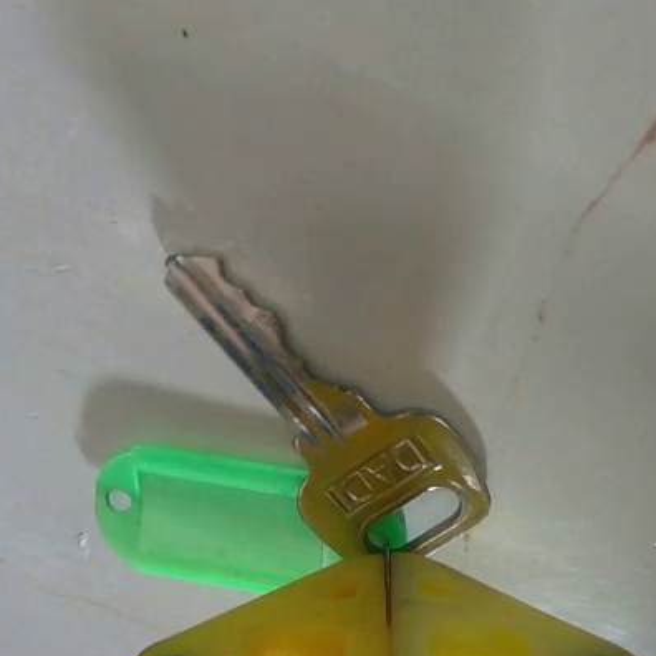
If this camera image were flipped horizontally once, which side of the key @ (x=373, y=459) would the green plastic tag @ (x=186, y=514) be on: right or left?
right

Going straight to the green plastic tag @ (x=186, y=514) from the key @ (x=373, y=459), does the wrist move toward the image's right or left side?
left

